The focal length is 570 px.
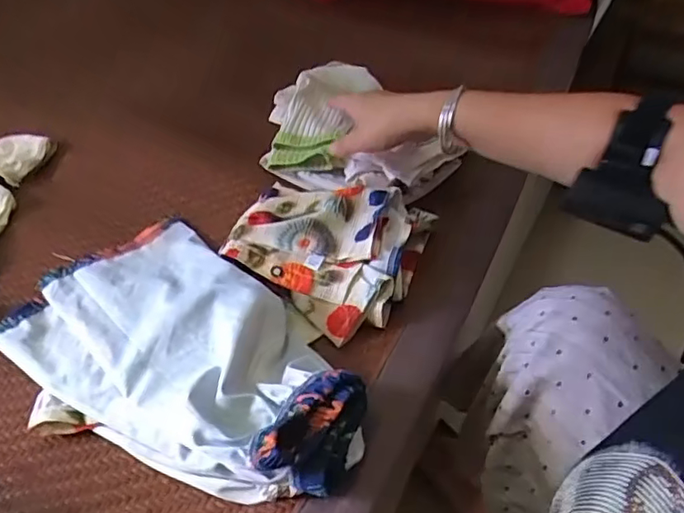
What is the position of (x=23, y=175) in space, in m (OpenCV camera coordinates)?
(-0.408, -0.104, 0.719)

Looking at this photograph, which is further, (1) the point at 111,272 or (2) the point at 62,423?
(1) the point at 111,272

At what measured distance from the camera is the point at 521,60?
3.273 feet

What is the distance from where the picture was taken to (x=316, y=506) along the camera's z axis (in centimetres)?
39.7

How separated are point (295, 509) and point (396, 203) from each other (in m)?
0.327

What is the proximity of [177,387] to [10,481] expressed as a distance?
0.151 metres

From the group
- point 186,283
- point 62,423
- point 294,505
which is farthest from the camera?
point 186,283

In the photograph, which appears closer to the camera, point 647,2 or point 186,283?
point 186,283

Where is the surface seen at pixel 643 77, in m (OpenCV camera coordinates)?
(0.599, -0.356, 1.143)

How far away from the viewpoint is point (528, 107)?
0.469 metres

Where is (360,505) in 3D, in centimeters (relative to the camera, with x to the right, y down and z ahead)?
(1.3, 17.4, 39.7)

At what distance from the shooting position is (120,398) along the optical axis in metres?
0.452

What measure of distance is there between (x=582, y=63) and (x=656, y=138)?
0.747 m

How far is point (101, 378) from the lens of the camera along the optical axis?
0.474 metres

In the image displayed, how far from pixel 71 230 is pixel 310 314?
0.319 meters

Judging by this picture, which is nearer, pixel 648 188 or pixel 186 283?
pixel 648 188

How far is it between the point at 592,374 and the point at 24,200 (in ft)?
2.156

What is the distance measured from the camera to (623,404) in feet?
1.421

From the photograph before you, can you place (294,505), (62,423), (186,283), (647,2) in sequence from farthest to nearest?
(647,2)
(186,283)
(62,423)
(294,505)

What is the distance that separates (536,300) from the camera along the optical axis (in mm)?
503

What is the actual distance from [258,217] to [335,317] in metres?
0.144

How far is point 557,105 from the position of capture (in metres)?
0.464

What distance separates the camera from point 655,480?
0.262m
